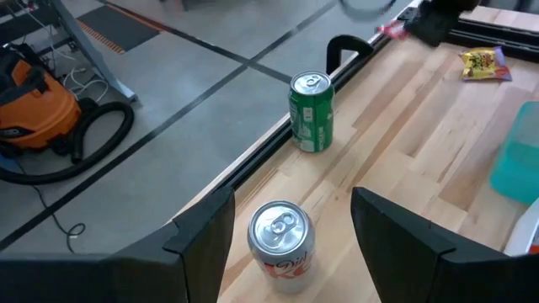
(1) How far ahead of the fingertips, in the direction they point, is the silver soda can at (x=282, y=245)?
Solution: About 3.9 in, forward only.
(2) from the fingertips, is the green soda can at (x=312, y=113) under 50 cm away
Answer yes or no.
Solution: yes
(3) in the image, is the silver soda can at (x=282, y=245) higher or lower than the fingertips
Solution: The silver soda can at (x=282, y=245) is lower in the image.
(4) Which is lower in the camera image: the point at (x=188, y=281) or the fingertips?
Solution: The point at (x=188, y=281) is lower in the camera image.
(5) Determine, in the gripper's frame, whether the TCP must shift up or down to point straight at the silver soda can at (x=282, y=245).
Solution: Move the gripper down.
